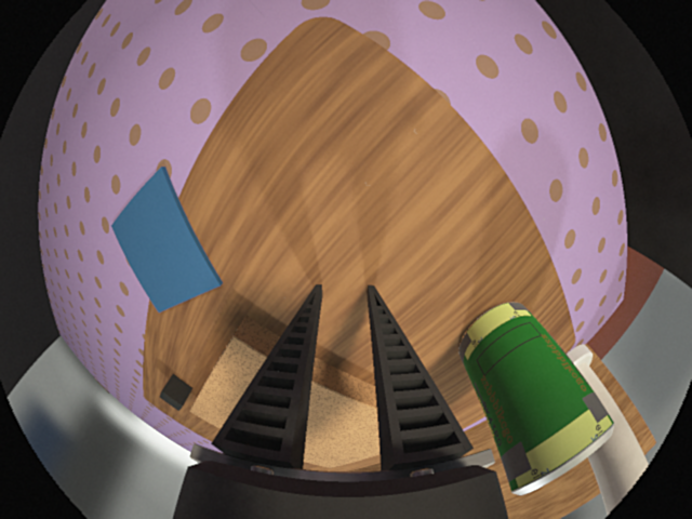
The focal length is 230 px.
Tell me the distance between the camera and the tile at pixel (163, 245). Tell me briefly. Roughly 0.121 metres from the viewpoint.
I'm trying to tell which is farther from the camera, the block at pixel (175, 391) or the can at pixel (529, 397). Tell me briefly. The farther one is the block.
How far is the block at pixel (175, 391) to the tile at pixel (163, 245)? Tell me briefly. Straight line: 0.184 metres.
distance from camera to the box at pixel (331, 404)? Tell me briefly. 0.150 metres or so.
